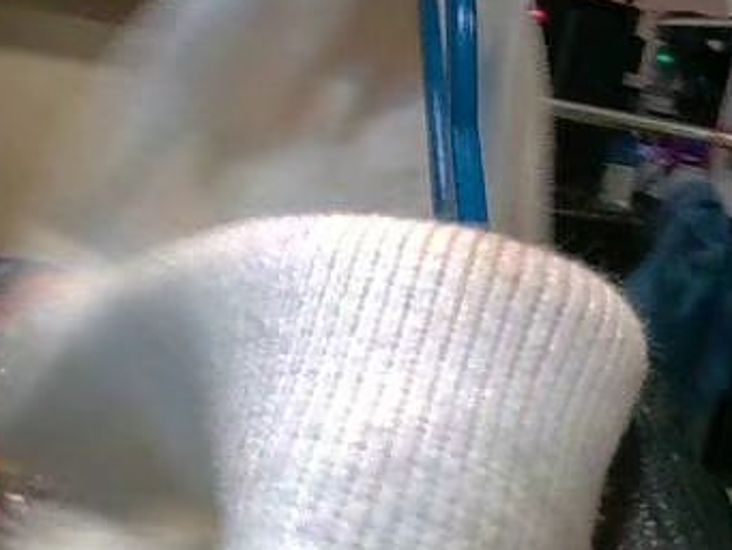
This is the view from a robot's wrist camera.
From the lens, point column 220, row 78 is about 0.132 m away.
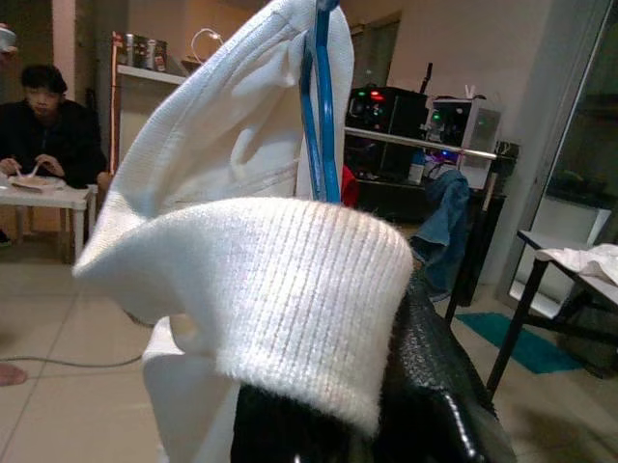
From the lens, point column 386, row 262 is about 0.059 m away.
